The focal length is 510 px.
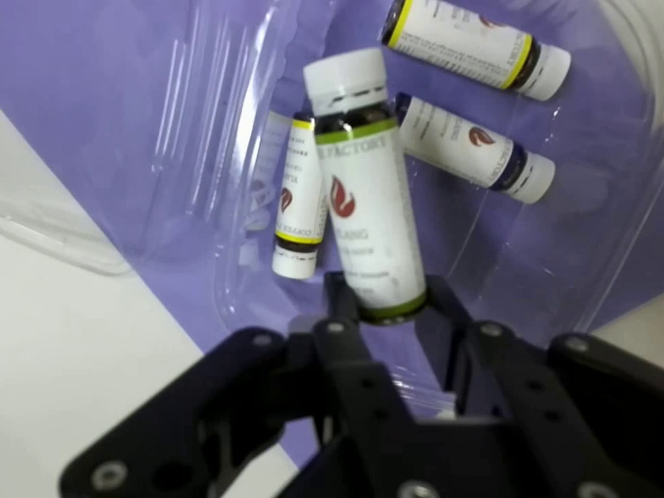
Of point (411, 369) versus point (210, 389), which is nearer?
point (210, 389)

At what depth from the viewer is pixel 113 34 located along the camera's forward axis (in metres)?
0.239

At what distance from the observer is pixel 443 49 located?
0.219 m

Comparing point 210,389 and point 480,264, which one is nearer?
point 210,389

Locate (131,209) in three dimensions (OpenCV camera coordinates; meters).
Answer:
(-0.108, -0.022, 0.267)

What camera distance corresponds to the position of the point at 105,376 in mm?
303

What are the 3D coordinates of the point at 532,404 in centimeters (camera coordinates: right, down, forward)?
(3.6, 2.9, 9.5)

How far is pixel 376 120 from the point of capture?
143 mm

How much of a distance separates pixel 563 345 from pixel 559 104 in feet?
0.531

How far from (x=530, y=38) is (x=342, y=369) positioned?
182mm

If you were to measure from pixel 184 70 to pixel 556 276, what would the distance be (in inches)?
8.61

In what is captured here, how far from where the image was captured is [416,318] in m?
0.160

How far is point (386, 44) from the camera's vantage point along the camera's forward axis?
229 mm

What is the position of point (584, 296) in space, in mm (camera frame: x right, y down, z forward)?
(134, 25, 282)

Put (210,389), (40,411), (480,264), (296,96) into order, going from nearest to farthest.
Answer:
(210,389)
(296,96)
(480,264)
(40,411)

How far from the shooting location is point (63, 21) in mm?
238

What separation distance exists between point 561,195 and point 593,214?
0.065 ft

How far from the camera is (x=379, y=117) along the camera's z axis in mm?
144

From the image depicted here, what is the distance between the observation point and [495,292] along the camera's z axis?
281mm

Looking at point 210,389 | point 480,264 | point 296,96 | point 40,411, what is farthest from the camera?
point 40,411

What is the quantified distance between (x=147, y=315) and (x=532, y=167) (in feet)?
0.714

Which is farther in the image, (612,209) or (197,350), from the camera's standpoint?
(197,350)

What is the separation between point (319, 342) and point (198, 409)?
3.6cm
